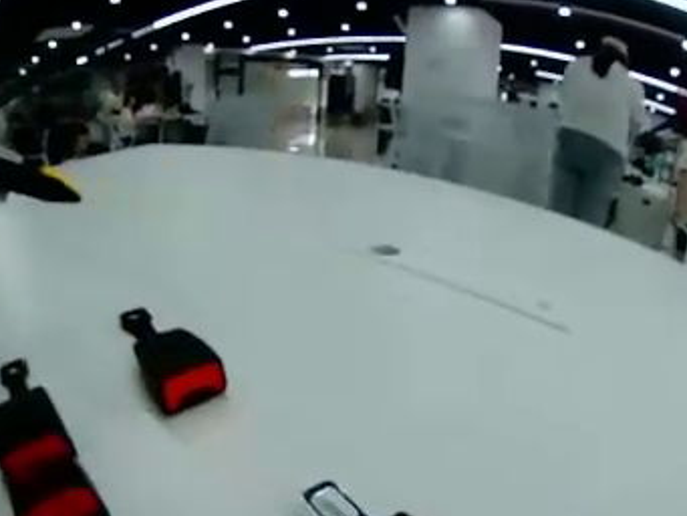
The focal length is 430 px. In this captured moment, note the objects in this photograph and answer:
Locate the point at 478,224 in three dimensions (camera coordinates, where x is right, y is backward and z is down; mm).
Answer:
(237, -726, -65)

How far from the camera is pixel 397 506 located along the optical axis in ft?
0.635

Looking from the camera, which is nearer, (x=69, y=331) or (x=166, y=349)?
(x=166, y=349)

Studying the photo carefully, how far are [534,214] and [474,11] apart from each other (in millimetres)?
4965

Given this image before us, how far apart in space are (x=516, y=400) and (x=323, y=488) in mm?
171

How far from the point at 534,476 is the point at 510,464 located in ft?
0.059

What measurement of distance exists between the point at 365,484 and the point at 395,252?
0.370 meters

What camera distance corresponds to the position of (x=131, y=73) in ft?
17.825

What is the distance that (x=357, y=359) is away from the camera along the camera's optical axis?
32.0cm

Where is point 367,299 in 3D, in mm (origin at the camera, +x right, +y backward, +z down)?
(24, -418, 40)

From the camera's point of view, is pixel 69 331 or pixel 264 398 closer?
pixel 264 398

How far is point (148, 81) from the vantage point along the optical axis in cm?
547.3

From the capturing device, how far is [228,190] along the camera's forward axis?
84.8cm

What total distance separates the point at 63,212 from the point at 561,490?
892 millimetres

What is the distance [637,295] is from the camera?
519 mm

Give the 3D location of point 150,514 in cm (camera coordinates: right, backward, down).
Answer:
(-9.9, -17.1, 12.8)

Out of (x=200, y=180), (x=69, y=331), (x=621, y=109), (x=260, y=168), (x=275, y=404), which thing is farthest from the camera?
(x=621, y=109)

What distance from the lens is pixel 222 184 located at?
0.904 meters

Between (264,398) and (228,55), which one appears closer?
(264,398)

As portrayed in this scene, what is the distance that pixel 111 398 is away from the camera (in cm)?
25.2

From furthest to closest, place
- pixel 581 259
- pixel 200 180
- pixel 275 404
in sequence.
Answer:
pixel 200 180 > pixel 581 259 > pixel 275 404

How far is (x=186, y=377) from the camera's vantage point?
0.244 meters

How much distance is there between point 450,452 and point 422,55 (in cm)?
551.3
